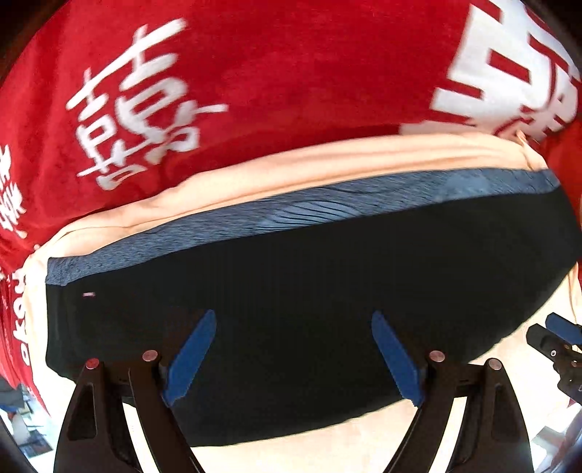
Query: Where in the image can you see the blue-grey waistband strip?
Result: (255, 222)
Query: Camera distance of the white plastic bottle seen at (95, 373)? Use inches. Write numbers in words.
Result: no white plastic bottle in this image
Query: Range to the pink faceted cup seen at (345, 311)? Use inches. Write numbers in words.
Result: not visible
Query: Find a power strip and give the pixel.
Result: power strip not visible
Query: Give the pixel coordinates of the black pants.
Result: (291, 277)
